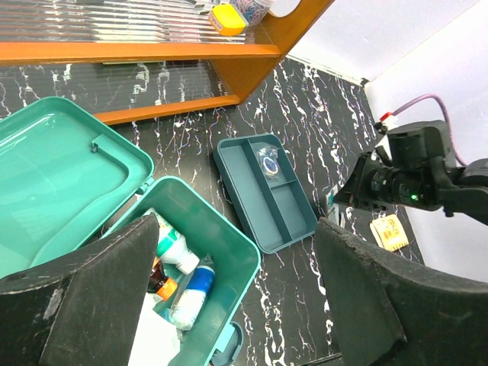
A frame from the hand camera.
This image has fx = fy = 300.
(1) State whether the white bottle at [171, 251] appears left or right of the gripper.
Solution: Left
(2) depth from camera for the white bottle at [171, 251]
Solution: Approximately 39.0 cm
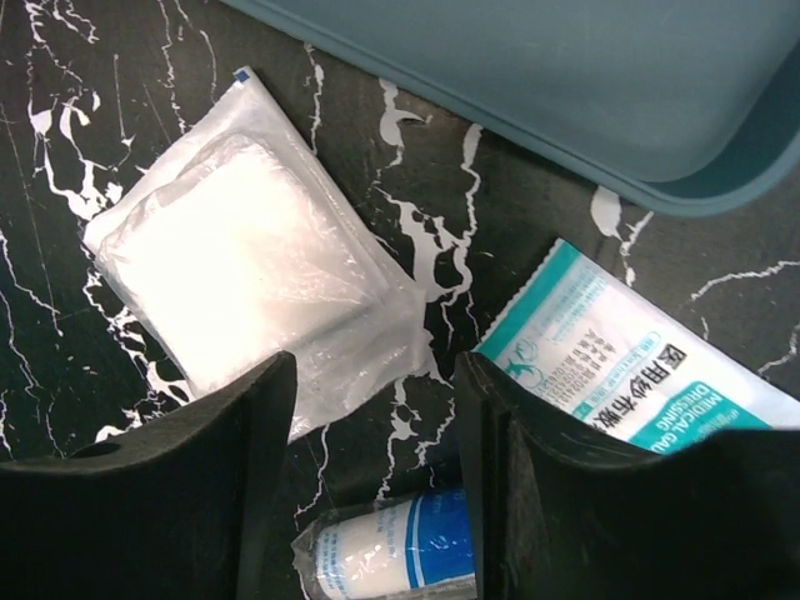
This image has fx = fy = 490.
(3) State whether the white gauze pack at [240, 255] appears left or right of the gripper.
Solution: Left
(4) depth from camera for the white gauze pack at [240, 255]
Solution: Approximately 15.6 cm
